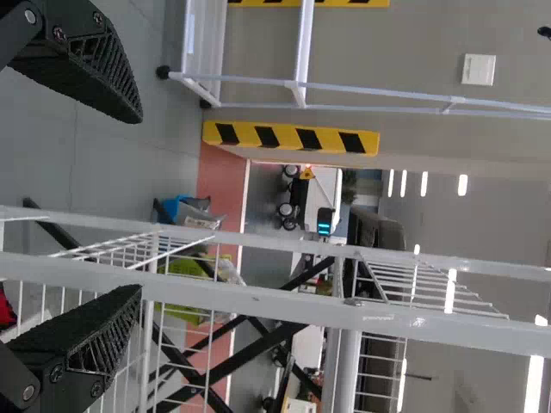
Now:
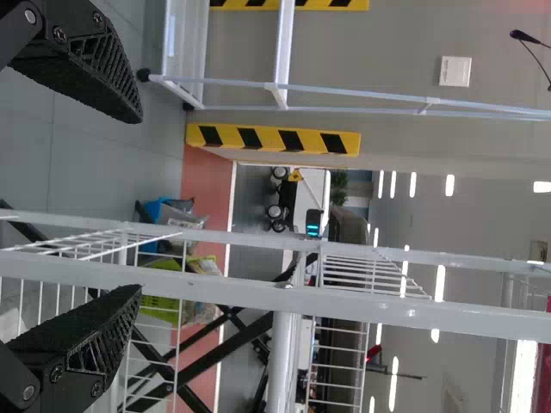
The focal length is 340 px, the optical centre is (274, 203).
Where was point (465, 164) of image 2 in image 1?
[480, 164]
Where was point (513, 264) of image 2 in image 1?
[533, 271]
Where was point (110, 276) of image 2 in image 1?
[119, 281]
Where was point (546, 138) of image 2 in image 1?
out of view
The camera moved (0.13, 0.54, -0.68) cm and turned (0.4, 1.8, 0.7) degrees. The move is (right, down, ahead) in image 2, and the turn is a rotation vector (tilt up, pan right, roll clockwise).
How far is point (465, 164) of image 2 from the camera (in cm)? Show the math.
Same point in image 1: (480, 164)
Lens distortion: small
With the camera's turn undone = (480, 164) rotated by (-0.4, -1.8, -0.7) degrees = (465, 165)
Parallax in y = 165 − 164 = 1 px, too small to triangulate
Depth by eye ≈ 154.5 cm
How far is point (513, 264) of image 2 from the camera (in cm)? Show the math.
Same point in image 1: (533, 271)
Lens distortion: small
With the camera's turn undone = (533, 271) rotated by (-0.4, -1.8, -0.7) degrees = (518, 269)
Parallax in x = 518 − 513 = 5 px, too small to triangulate
Depth by eye ≈ 44.0 cm
